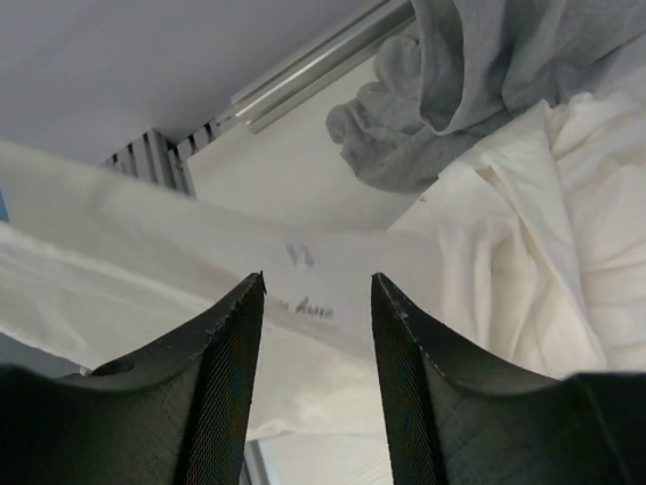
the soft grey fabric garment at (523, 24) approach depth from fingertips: 23.5 cm
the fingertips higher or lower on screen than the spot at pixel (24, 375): Higher
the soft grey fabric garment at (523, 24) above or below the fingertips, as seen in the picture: Above
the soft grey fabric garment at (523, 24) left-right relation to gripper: Right
